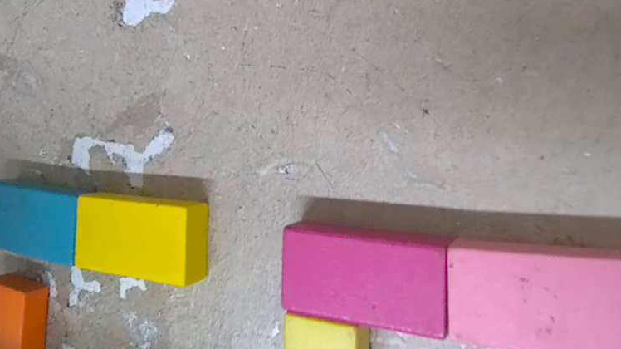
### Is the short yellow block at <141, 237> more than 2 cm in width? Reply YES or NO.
YES

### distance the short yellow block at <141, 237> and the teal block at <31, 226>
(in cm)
6.6 cm

